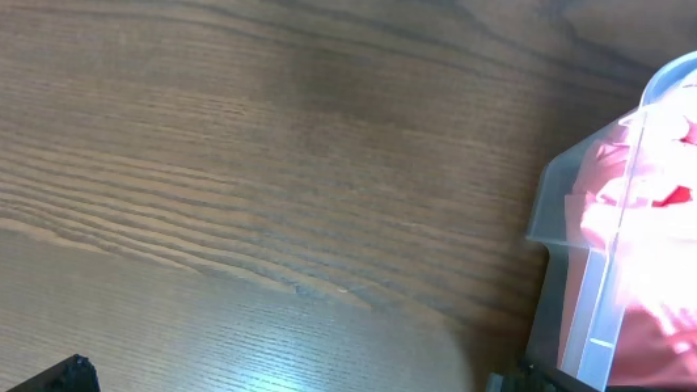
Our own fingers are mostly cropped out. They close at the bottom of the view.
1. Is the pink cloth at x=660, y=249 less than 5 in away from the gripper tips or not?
no
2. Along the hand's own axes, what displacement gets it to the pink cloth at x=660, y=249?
right by 7.5 in, down by 1.3 in, forward by 4.6 in
